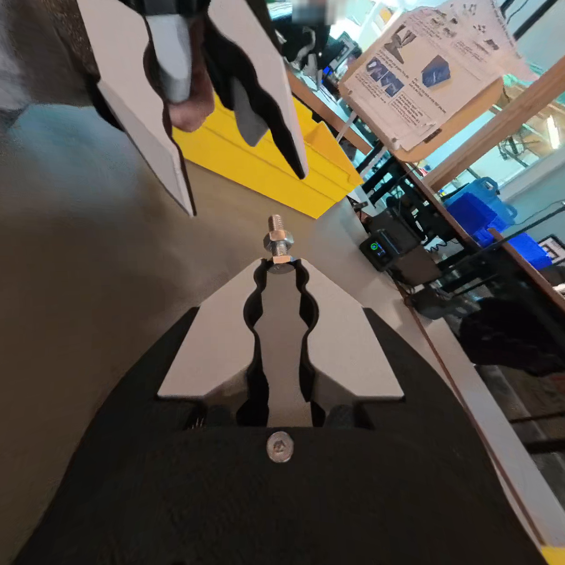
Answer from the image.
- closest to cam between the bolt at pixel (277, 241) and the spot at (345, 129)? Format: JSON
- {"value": "bolt at pixel (277, 241)"}
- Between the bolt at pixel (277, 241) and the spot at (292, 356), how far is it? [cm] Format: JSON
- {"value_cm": 13.0}
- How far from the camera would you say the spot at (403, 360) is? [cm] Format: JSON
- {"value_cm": 7.4}
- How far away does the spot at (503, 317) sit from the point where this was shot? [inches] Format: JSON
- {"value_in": 59.0}
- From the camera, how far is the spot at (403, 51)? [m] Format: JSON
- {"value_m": 0.585}
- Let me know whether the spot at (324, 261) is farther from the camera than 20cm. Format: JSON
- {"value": true}
